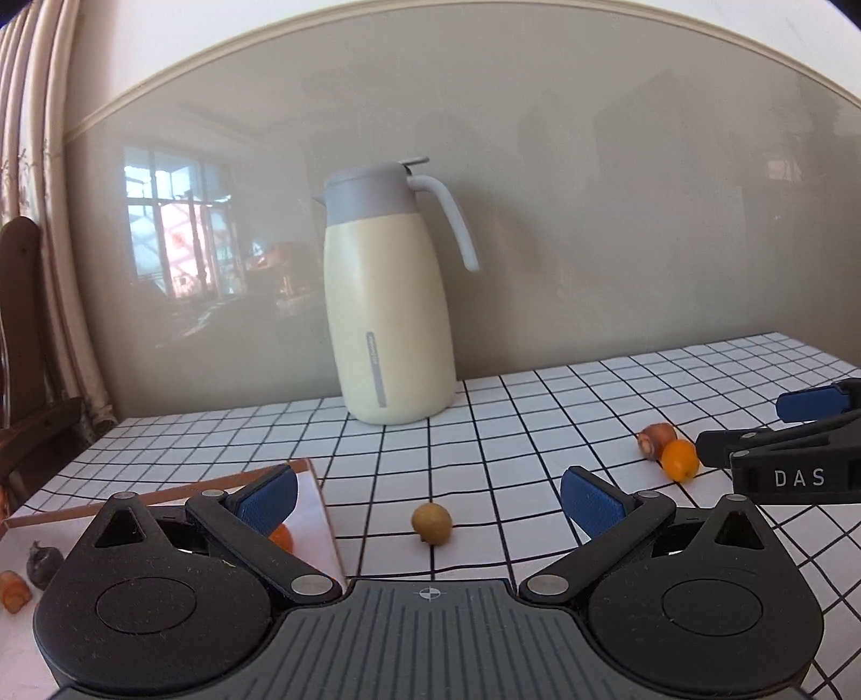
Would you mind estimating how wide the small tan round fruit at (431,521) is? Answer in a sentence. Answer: Edge to edge, the small tan round fruit at (431,521) spans 0.9 inches.
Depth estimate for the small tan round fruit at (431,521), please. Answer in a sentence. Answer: In this image, the depth of the small tan round fruit at (431,521) is roughly 9.7 inches.
